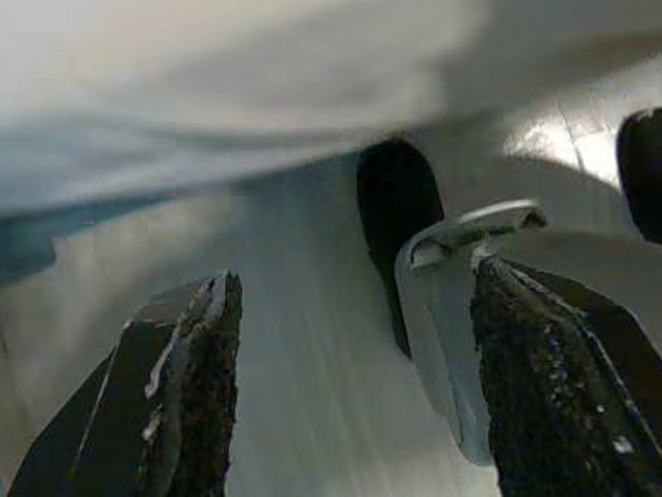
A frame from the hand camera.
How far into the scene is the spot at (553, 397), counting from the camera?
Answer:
8.1 cm
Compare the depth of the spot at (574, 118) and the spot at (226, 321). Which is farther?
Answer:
the spot at (574, 118)
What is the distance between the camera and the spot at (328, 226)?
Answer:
63.7 cm
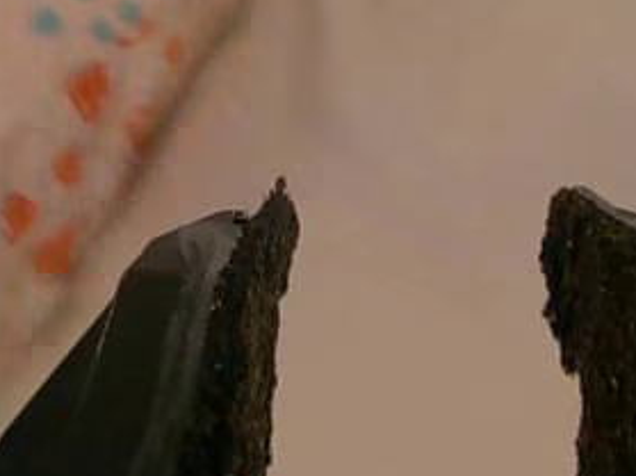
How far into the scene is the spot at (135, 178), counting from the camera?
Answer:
54.2 cm
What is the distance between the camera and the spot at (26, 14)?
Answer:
43.9 cm
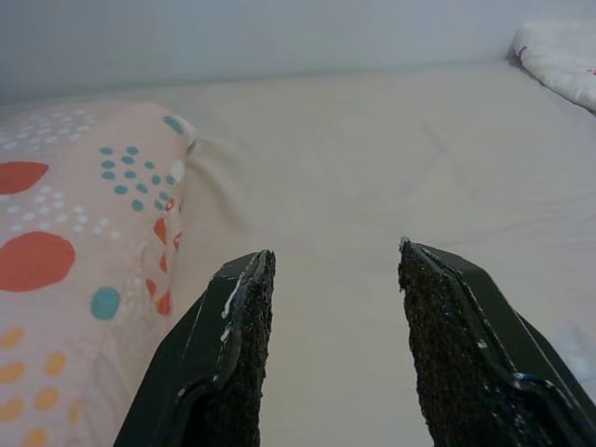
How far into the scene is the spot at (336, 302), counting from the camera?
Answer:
46.3 cm
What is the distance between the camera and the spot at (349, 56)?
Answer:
93.1 cm
